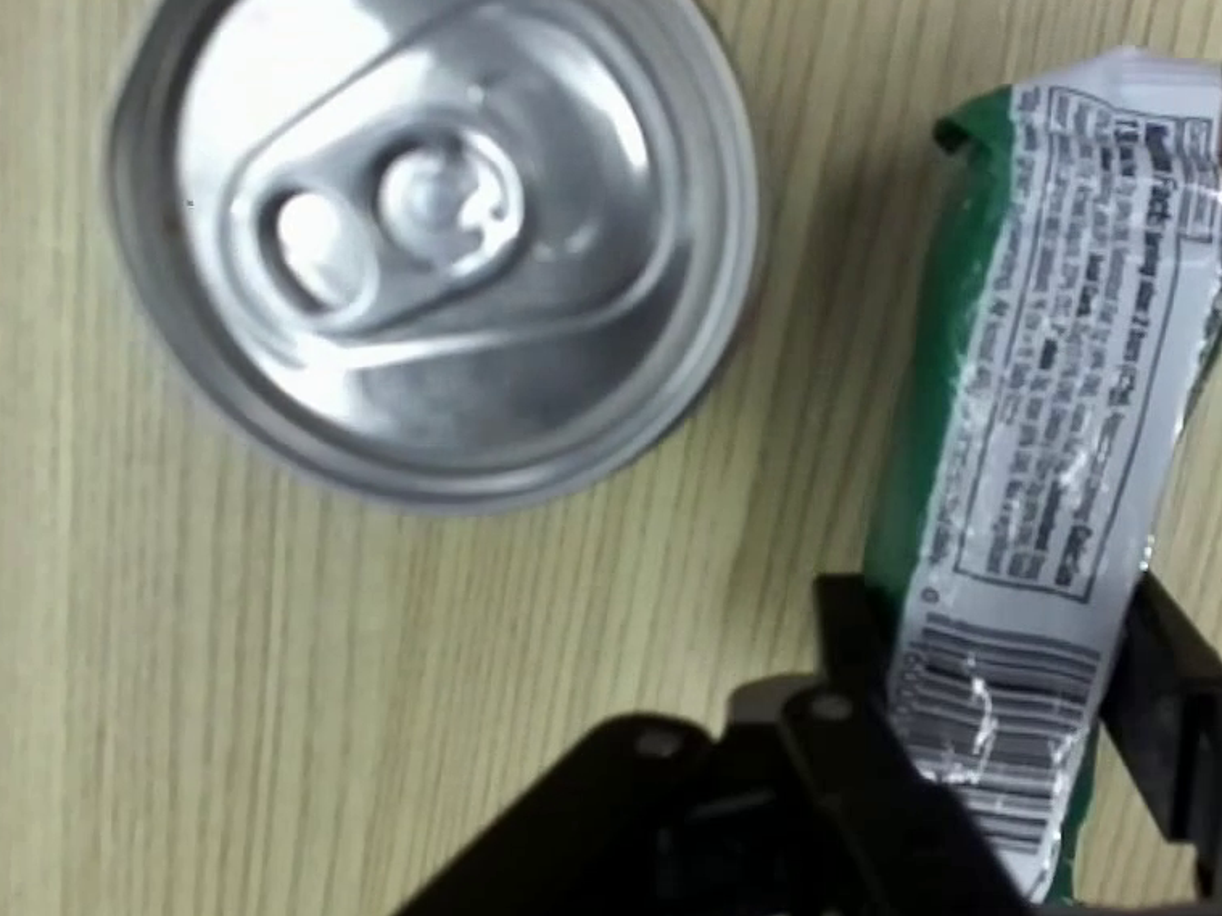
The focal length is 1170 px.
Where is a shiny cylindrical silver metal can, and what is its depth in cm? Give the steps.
Location: (441, 214)
Opposite edges: (116, 233), (760, 233)
Span in pixels = 760 - 116 = 644 px
True span: about 5.4 cm
Depth = focal length * true span / span in pixels = 1170 * 5.4 / 644 = 9.8 cm
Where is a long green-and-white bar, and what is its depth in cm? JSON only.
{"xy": [1082, 340], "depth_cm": 14.2}
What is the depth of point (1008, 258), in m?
0.141
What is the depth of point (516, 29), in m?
0.096
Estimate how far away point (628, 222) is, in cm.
10.1
